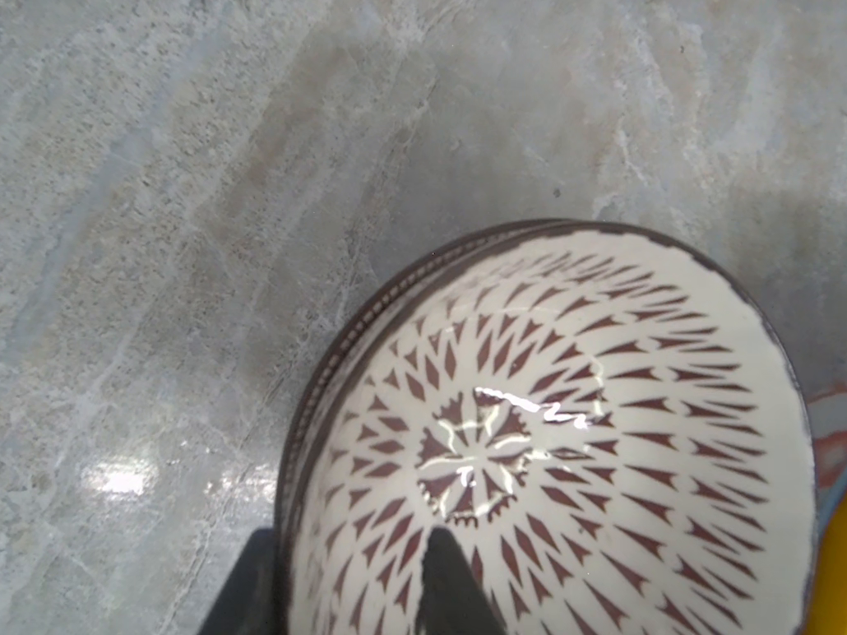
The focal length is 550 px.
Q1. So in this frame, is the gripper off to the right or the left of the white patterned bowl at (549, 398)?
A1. left

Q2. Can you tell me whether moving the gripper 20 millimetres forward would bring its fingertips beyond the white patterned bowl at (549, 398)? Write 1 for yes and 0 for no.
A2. 0

